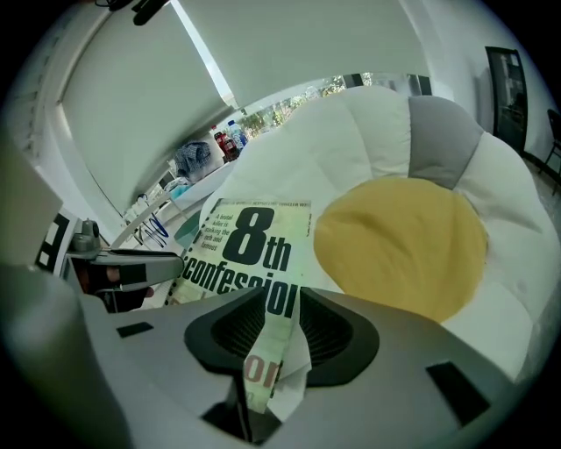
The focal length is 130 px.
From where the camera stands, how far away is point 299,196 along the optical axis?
1.097ft

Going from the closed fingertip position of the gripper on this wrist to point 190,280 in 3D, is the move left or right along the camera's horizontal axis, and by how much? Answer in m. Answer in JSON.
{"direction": "left", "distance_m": 0.106}

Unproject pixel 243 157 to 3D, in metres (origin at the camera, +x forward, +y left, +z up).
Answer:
(0.379, 0.108, 0.205)

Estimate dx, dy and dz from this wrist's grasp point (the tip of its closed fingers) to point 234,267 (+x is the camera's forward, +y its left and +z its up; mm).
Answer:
(37, 43, 2)

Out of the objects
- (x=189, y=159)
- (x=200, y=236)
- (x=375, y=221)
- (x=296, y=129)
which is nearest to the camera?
(x=200, y=236)

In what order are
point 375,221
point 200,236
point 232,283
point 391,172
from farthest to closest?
point 391,172, point 375,221, point 200,236, point 232,283

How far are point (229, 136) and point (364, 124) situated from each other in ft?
2.180

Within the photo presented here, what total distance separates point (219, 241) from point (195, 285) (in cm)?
6.5

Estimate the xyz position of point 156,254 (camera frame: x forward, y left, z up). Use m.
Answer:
(0.116, 0.138, -0.036)

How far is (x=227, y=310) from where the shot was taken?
0.219 ft

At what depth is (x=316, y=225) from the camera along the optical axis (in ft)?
1.021

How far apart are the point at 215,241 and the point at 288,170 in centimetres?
27.2

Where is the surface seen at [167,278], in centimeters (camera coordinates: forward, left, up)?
(12.1, 12.8, -6.4)

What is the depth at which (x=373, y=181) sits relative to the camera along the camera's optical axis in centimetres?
31.0

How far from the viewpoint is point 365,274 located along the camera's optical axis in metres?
0.173

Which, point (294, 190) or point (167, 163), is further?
point (167, 163)

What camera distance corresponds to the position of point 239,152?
2.334ft

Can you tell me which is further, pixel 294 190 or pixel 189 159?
pixel 189 159

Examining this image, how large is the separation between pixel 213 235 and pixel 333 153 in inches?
15.26

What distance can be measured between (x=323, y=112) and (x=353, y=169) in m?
0.223

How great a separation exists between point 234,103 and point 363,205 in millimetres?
881

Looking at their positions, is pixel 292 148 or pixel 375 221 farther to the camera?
pixel 292 148

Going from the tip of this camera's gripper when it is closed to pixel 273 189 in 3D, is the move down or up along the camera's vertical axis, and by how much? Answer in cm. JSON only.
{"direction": "up", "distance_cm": 13.9}

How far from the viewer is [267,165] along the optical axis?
0.353 m

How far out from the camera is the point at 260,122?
84.3 centimetres

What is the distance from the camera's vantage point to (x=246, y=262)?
0.143m

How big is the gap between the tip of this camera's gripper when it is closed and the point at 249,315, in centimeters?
3.0
